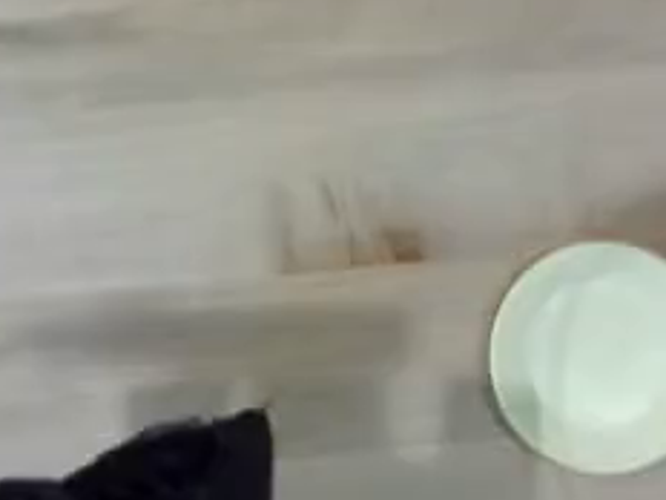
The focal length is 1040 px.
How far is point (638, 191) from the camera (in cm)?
52.8
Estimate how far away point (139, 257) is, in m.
0.511
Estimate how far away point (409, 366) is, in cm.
51.7
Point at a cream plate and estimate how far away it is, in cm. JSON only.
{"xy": [601, 357], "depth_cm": 52.2}
